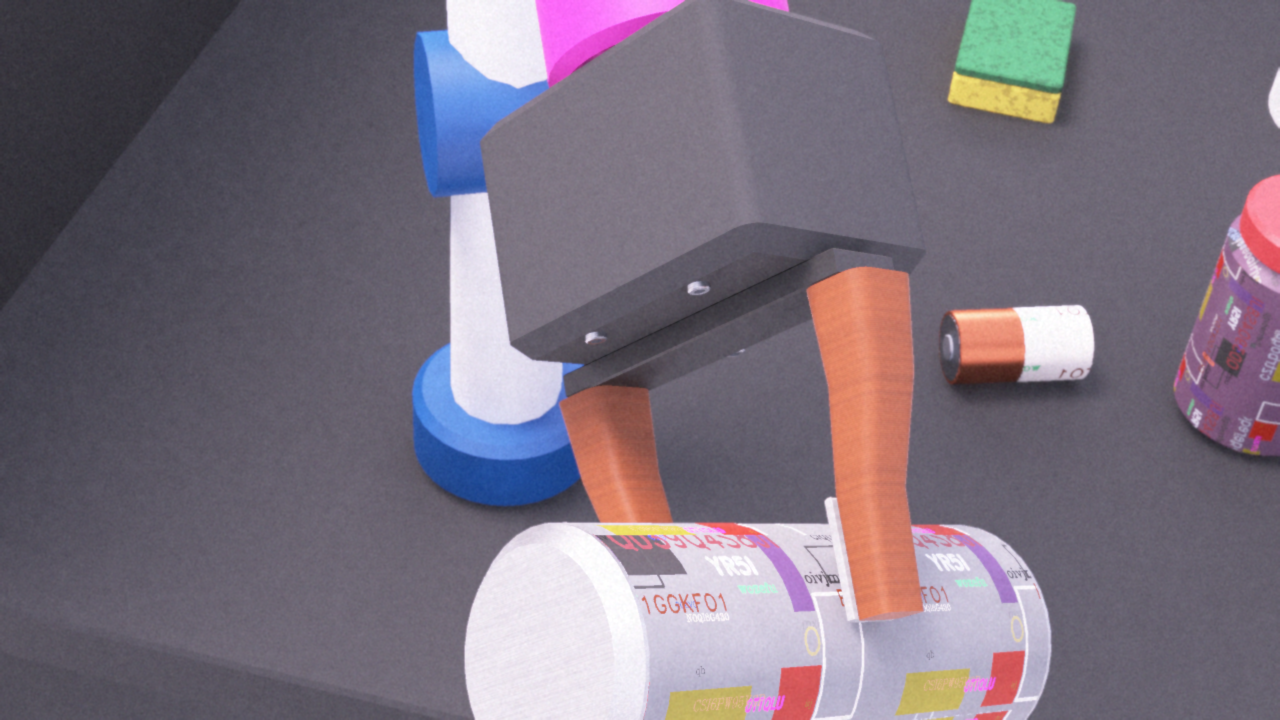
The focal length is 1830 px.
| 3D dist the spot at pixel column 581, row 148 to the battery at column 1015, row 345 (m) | 0.439 |
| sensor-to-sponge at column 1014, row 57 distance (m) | 0.984 |
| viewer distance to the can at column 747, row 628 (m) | 0.353 |
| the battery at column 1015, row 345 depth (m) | 0.807 |
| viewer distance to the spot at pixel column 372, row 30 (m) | 1.007 |
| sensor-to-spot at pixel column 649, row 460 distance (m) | 0.434 |
